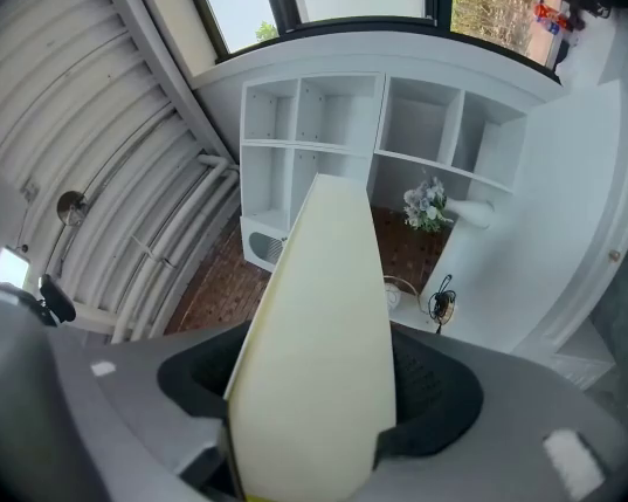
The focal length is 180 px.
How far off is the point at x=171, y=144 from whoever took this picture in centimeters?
111.1
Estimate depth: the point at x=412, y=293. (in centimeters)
102.7
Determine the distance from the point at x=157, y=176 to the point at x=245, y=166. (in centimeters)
104.1
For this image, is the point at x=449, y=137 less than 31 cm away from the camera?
no
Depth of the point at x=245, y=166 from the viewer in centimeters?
81.3
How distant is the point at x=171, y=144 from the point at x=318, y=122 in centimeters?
134.0
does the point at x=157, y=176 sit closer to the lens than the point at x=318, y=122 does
no
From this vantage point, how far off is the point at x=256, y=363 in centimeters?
6.5
